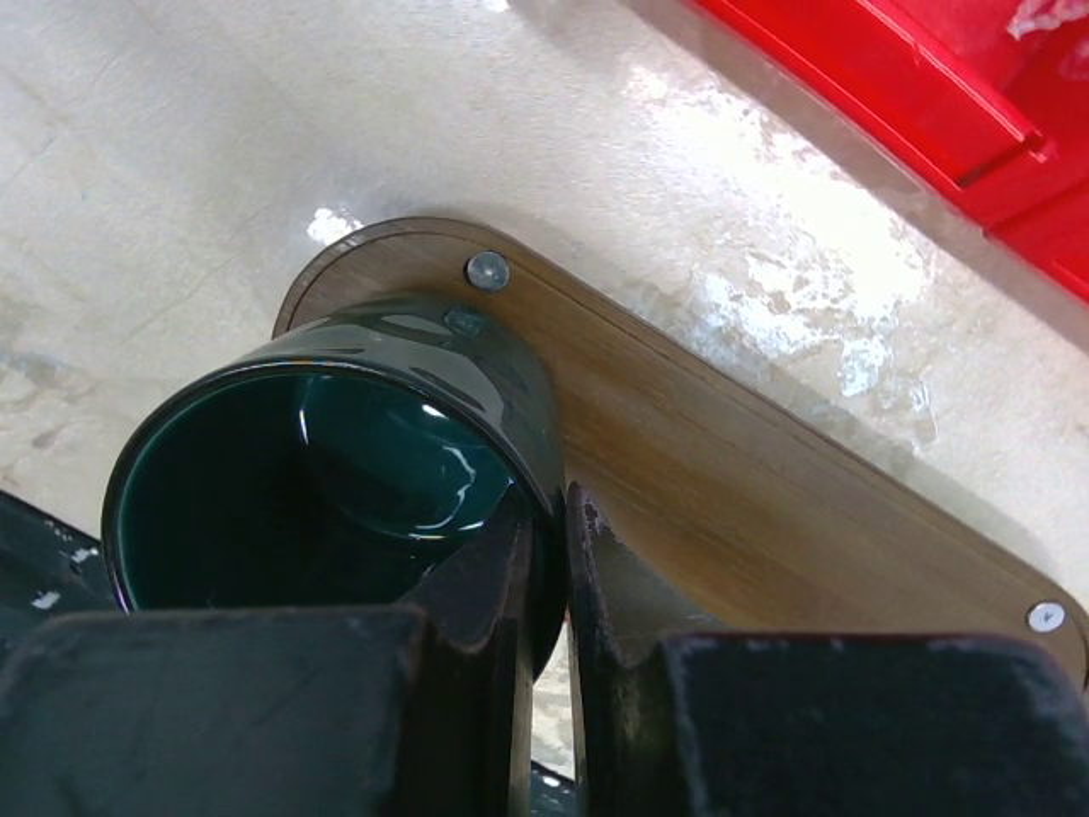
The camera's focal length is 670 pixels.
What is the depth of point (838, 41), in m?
0.157
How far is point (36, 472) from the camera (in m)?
0.249
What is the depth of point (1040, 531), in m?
0.243
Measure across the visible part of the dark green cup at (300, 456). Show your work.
Real size ~ 7.7 cm
Edges: (135, 433), (560, 493)
Apparent size = sqrt((560 - 135)**2 + (493 - 433)**2) = 429 px
